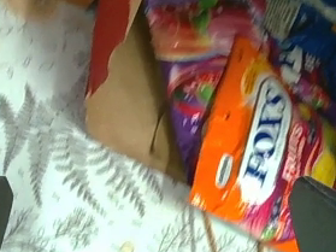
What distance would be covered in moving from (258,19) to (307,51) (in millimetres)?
83

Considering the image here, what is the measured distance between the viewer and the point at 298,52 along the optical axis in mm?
439

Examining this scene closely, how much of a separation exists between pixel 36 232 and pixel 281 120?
7.65 inches

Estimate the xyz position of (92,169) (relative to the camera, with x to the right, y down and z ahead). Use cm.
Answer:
(-4.9, 2.8, 30.4)

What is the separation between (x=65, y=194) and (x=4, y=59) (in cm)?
9.4

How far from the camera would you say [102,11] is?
0.976 ft

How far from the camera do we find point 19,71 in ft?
0.982

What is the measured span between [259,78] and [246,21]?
5.0cm

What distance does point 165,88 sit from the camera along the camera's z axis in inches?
13.51

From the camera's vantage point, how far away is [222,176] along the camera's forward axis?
1.062ft

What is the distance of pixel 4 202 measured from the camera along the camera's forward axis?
0.477 feet

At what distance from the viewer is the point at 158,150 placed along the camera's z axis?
340 millimetres

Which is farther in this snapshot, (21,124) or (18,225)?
(21,124)

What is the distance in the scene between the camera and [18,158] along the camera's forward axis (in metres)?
0.279

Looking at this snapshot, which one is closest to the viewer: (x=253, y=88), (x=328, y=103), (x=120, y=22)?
(x=120, y=22)

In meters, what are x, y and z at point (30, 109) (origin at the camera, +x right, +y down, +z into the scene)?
(-0.087, -0.011, 0.294)

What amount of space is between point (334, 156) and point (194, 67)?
5.86 inches

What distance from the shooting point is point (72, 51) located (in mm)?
329

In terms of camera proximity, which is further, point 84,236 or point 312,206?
point 84,236

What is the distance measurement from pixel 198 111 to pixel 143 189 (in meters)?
0.069

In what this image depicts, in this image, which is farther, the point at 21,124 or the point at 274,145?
the point at 274,145

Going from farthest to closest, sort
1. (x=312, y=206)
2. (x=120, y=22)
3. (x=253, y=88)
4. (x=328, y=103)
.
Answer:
1. (x=328, y=103)
2. (x=253, y=88)
3. (x=120, y=22)
4. (x=312, y=206)

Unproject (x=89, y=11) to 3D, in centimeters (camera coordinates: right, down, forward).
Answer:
(-5.9, -8.6, 35.1)
